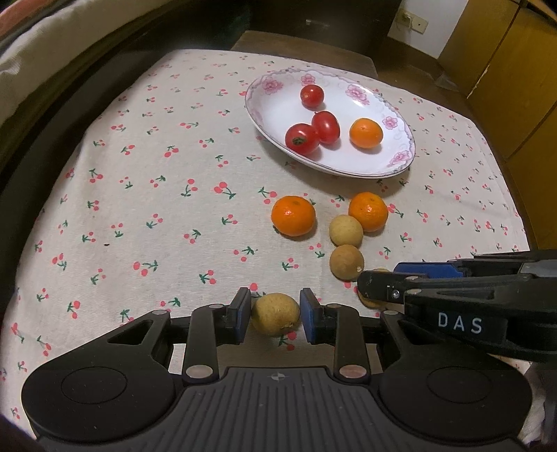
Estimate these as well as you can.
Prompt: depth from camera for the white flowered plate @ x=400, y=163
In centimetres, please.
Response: It's roughly 22.6 centimetres from the lens.

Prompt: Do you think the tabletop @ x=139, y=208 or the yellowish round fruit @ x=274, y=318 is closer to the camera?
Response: The yellowish round fruit.

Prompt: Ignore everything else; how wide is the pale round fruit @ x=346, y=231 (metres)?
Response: About 0.028 metres across.

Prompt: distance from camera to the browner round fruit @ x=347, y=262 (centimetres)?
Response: The camera is 18.0 centimetres from the browner round fruit @ x=347, y=262.

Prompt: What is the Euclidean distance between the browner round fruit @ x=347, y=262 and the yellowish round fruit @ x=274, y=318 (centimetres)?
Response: Best guess: 6.8 centimetres.

